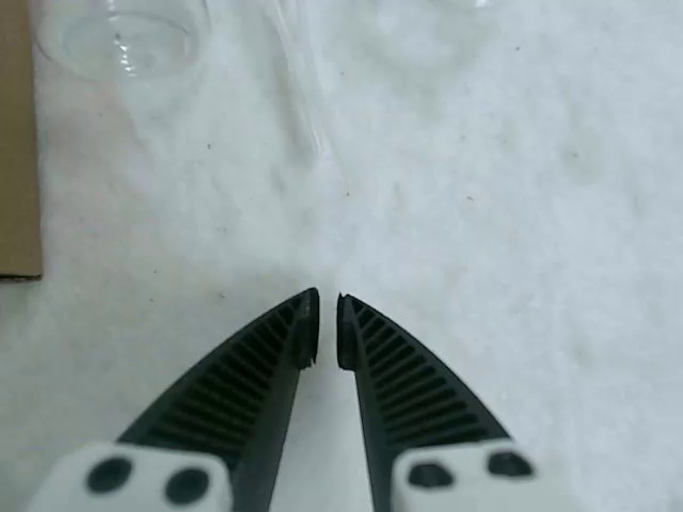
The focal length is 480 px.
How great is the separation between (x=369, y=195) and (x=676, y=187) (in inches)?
5.65

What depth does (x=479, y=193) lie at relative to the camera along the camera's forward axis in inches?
8.18

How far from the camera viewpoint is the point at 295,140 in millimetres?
195

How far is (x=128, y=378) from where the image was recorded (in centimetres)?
17.2

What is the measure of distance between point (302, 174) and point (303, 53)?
5.0 cm

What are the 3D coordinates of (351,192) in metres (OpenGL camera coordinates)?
(0.007, 0.024, -0.196)

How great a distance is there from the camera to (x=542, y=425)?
0.198 meters

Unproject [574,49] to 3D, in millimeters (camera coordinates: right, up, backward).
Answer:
(110, 93, -223)

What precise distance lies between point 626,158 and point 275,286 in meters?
0.168

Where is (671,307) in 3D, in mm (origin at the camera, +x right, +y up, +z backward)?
(148, -25, -213)

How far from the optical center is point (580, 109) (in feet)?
0.722

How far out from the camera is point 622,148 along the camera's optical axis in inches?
8.68

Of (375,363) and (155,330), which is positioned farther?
(155,330)

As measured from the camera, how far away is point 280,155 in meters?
0.195

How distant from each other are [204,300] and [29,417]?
69 mm

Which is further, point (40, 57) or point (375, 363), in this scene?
point (40, 57)

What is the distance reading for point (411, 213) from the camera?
0.660 feet

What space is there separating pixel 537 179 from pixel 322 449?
14.4 centimetres

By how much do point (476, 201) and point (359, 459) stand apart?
11.5 cm

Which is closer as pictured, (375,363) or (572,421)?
(375,363)

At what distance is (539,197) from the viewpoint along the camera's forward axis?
212 millimetres
